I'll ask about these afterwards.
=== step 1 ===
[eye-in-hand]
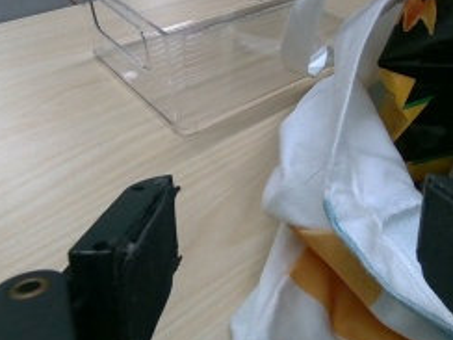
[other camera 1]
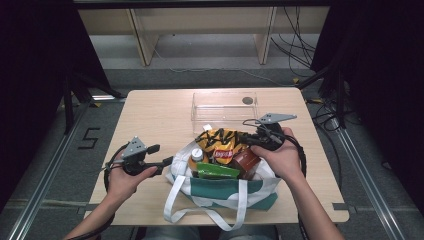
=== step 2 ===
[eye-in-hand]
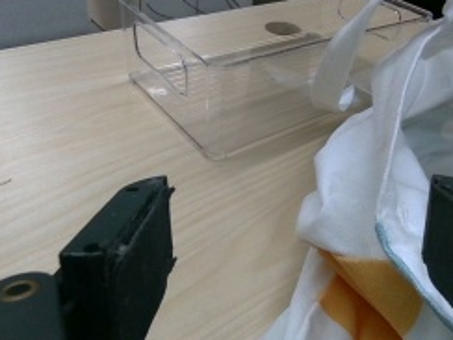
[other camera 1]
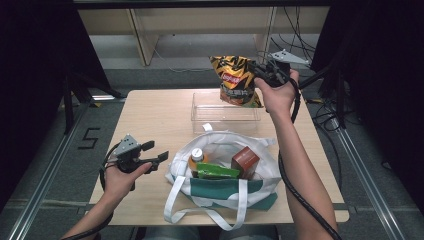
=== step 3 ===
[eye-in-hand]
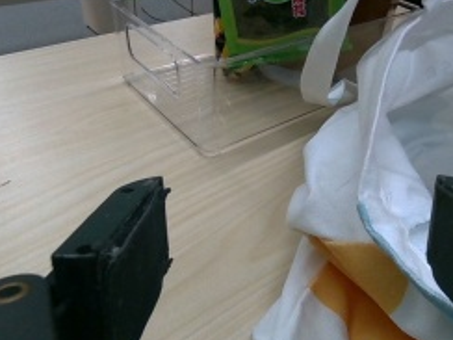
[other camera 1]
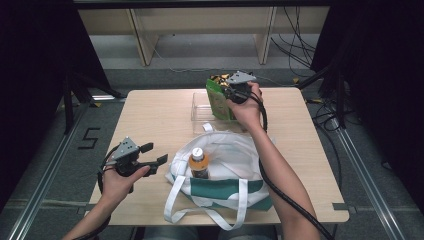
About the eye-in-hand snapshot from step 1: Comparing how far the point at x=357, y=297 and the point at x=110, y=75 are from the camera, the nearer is the point at x=357, y=297.
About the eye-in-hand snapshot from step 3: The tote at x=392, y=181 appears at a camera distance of 0.17 meters.
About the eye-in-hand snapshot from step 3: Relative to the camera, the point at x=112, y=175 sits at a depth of 0.30 meters.
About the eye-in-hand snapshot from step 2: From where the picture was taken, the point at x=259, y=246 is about 0.25 meters away.
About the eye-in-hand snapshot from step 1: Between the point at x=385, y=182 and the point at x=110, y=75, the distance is 0.28 meters.
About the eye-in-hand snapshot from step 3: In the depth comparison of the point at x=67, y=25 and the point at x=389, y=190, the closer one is the point at x=389, y=190.
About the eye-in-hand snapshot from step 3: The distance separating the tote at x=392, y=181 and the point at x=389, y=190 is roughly 0.01 meters.
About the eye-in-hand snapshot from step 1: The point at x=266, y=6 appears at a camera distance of 0.27 meters.
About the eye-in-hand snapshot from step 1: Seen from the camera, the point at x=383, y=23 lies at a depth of 0.17 meters.
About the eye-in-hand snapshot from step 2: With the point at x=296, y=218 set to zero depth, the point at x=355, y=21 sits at -0.05 meters.
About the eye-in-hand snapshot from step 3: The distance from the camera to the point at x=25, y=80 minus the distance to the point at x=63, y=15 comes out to -1.81 meters.
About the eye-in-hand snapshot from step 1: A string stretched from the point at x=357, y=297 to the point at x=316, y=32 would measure 0.15 meters.
